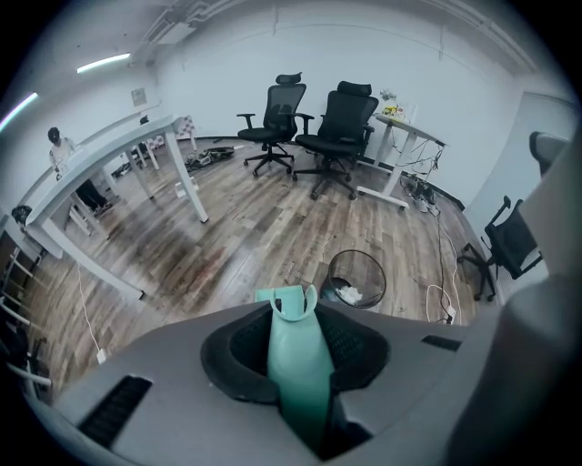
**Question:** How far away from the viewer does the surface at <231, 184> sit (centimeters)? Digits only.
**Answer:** 131.3

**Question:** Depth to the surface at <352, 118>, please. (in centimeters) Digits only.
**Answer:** 104.0

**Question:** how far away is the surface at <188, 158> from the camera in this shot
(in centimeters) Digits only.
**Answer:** 154.8

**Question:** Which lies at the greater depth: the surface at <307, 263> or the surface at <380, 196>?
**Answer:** surface at <380, 196>

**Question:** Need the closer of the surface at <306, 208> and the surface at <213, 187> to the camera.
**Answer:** surface at <306, 208>

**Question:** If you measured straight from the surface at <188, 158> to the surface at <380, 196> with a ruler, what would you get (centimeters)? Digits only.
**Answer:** 247.6

